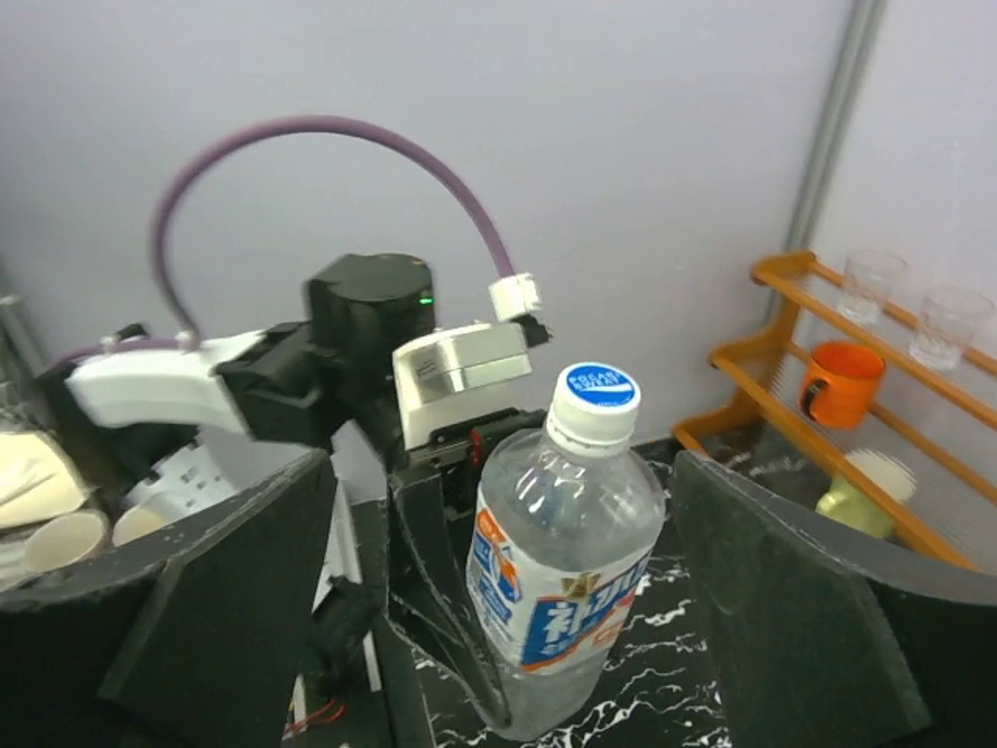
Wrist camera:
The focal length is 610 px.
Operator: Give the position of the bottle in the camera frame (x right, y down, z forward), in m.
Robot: (0.023, 0.049, 0.216)
